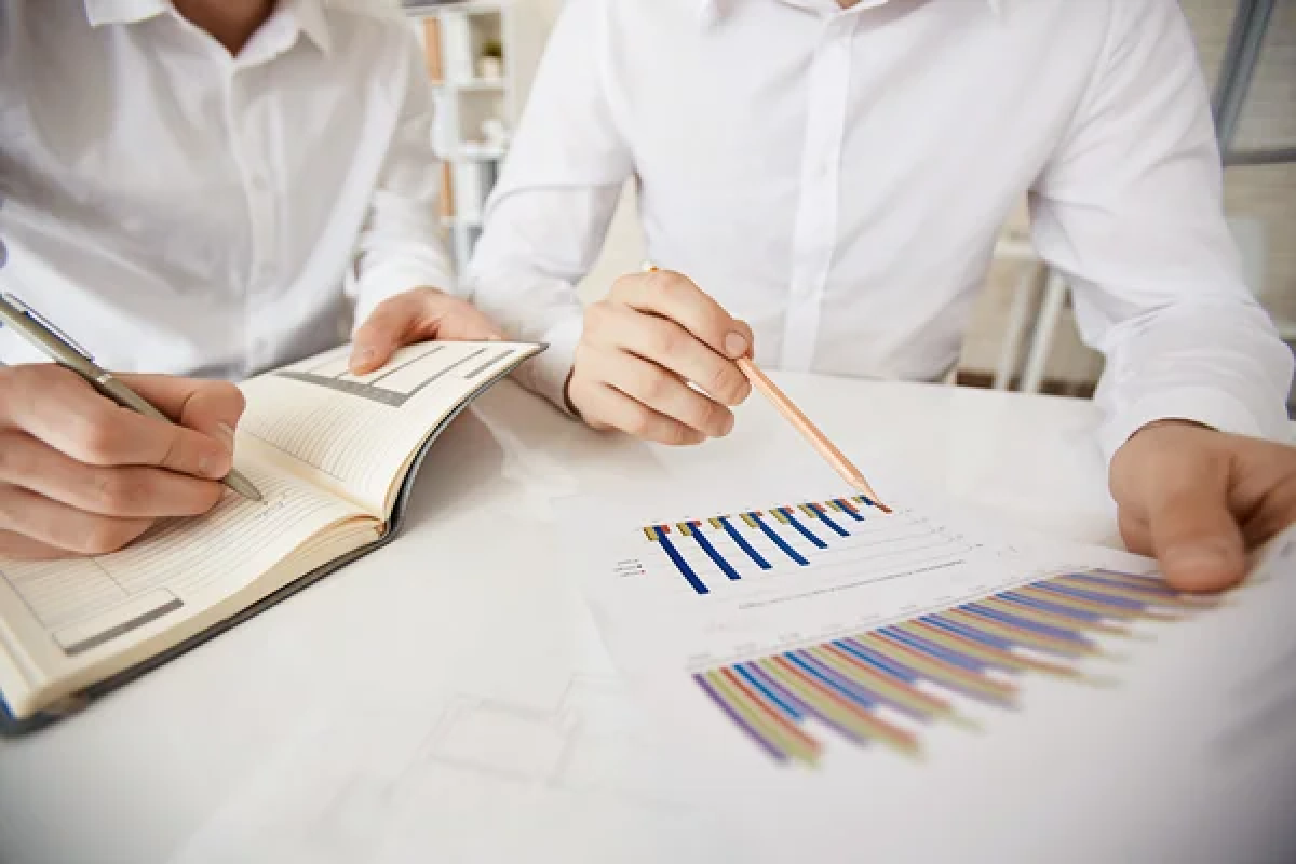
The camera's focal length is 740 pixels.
- the pencil located at (804, 426) grasp width: 0.7 cm
- length (the pencil located at (804, 426)): 16.2 cm
- range to the pencil located at (804, 426): 34.9 cm
